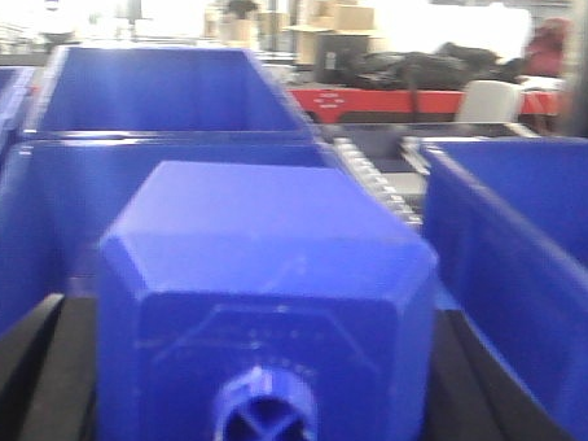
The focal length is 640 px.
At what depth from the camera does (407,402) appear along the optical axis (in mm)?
86

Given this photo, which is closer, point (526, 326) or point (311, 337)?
point (311, 337)

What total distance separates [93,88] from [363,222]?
105.1 centimetres

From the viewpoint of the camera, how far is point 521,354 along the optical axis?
1.872ft

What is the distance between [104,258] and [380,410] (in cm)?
4.1

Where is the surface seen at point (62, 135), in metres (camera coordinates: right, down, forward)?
(-0.253, -0.093, 0.680)

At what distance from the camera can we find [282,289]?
0.258ft

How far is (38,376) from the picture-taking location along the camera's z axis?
9.4 cm

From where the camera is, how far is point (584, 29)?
1.14m

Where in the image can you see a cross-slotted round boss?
(268, 433)

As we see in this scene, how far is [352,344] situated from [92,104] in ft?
3.52

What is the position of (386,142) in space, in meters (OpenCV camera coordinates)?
(0.184, -0.157, 1.298)

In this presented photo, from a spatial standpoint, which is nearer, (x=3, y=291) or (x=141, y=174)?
(x=3, y=291)

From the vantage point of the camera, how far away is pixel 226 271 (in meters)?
0.08

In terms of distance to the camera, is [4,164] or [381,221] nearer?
[381,221]

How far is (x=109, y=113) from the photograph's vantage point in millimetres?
1082

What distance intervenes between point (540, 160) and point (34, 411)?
2.737 ft

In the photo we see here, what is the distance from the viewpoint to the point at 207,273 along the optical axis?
0.08 m
